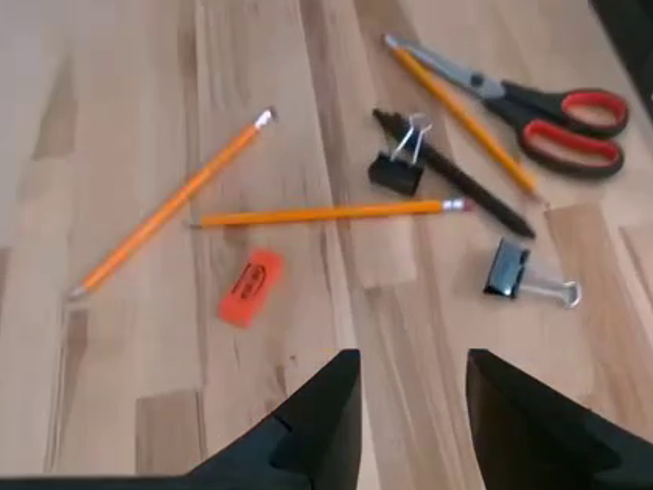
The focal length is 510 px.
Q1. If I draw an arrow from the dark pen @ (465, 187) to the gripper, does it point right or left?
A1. Left.

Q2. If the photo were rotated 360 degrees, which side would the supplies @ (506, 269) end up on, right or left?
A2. Right.

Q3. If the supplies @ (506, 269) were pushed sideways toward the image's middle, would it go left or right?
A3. Left.

